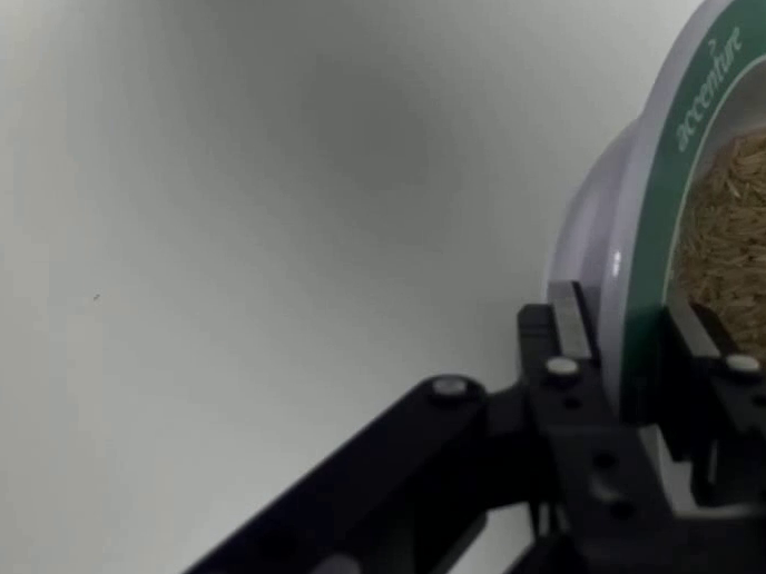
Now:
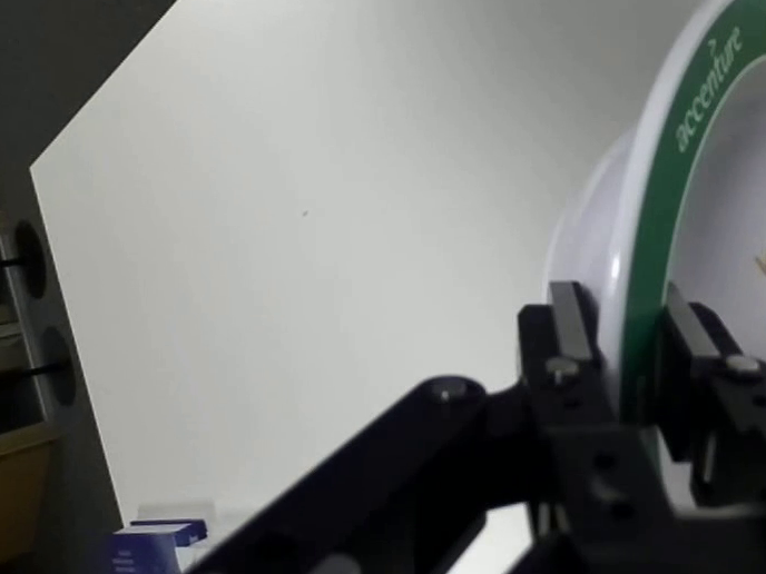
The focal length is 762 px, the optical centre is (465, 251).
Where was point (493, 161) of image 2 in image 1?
[325, 235]
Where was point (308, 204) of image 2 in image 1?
[102, 286]
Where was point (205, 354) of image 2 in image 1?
out of view
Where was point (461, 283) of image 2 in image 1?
[292, 364]
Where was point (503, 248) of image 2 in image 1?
[340, 325]
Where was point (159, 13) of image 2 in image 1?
out of view
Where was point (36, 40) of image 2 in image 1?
out of view
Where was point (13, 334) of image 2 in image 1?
out of view
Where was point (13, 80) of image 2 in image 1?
out of view
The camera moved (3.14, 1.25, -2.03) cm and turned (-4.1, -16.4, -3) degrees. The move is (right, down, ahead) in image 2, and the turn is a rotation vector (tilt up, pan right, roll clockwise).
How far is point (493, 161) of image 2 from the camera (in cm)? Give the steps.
Match in image 1: (325, 235)
Lens distortion: small
With the camera's turn undone = (325, 235) rotated by (4.1, 16.4, 3) degrees = (547, 179)
Parallax in x = 547 - 493 = 54 px
Pixels from centre = 547 - 465 = 82 px
Depth = (focal length * move right - pixels from centre * move ahead) / parallax = (762 * 3.14 - 82 * (-2.03)) / 54 = (2392.68 - (-166.46)) / 54 = 2559.14 / 54 = 47.4 cm
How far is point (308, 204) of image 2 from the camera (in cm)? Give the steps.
Match in image 1: (102, 286)
Lens distortion: small
With the camera's turn undone = (102, 286) rotated by (4.1, 16.4, 3) degrees = (343, 218)
Parallax in x = 343 - 308 = 35 px
Pixels from centre = 343 - 465 = -122 px
Depth = (focal length * move right - pixels from centre * move ahead) / parallax = (762 * 3.14 - (-122) * (-2.03)) / 35 = (2392.68 - 247.66) / 35 = 2145.02 / 35 = 61.3 cm
